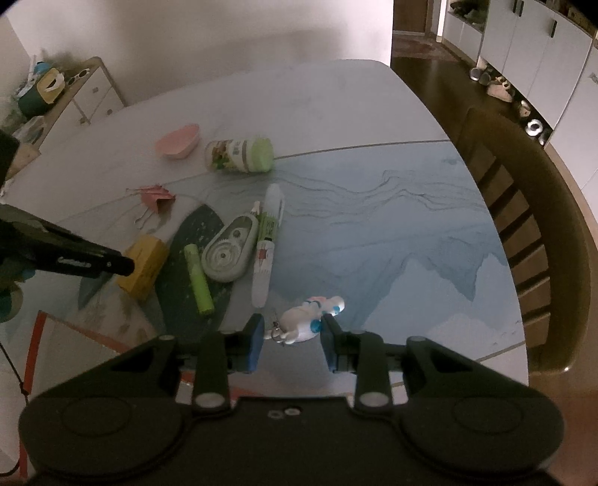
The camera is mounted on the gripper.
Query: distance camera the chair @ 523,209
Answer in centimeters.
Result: 33.8 centimetres
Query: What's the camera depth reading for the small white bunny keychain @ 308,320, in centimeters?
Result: 14.4 centimetres
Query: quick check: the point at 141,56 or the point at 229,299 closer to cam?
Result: the point at 229,299
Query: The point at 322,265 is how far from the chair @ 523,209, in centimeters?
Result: 36.7 centimetres
